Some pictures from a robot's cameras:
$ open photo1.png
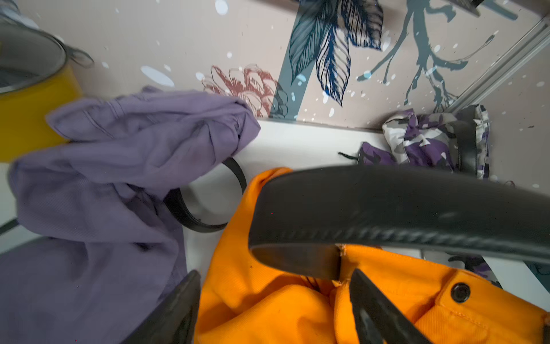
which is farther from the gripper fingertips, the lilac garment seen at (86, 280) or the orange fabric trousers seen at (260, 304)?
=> the lilac garment
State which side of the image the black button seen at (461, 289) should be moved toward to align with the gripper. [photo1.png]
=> left
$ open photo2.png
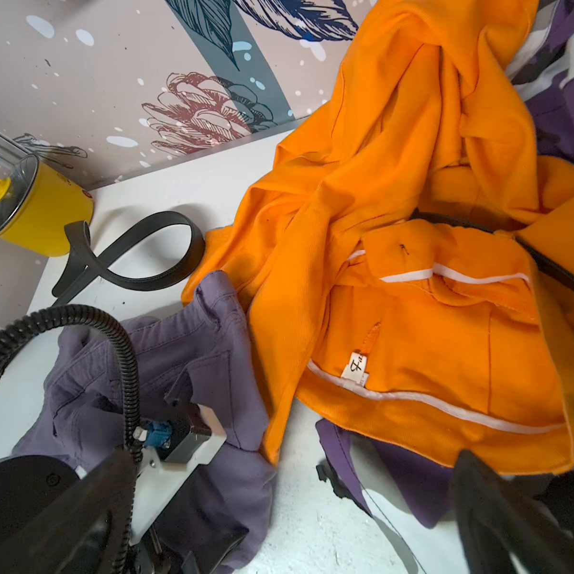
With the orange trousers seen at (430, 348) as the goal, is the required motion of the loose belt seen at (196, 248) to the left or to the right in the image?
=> right
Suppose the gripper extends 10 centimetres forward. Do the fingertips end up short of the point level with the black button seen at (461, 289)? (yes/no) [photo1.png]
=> no
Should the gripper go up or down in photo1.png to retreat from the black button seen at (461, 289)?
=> up
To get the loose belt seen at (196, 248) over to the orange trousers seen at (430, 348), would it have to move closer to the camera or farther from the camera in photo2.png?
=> closer
